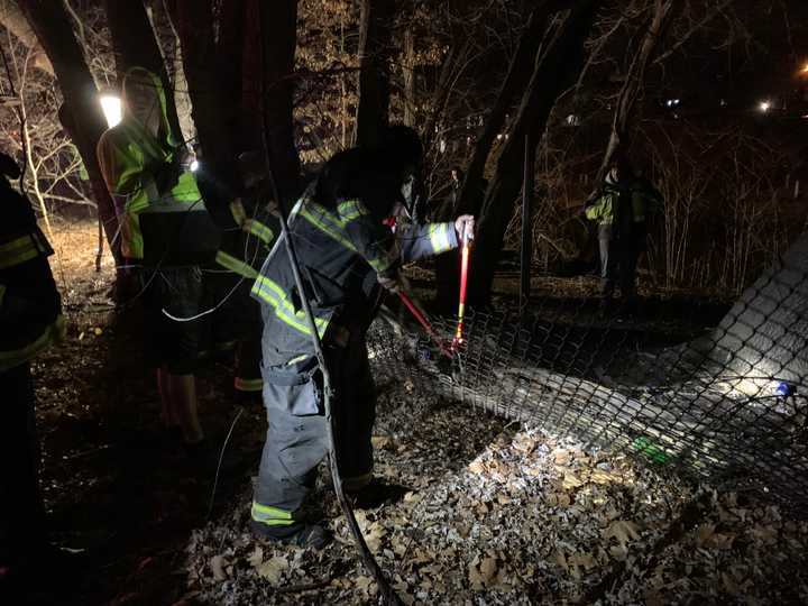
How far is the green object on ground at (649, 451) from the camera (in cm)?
350.6
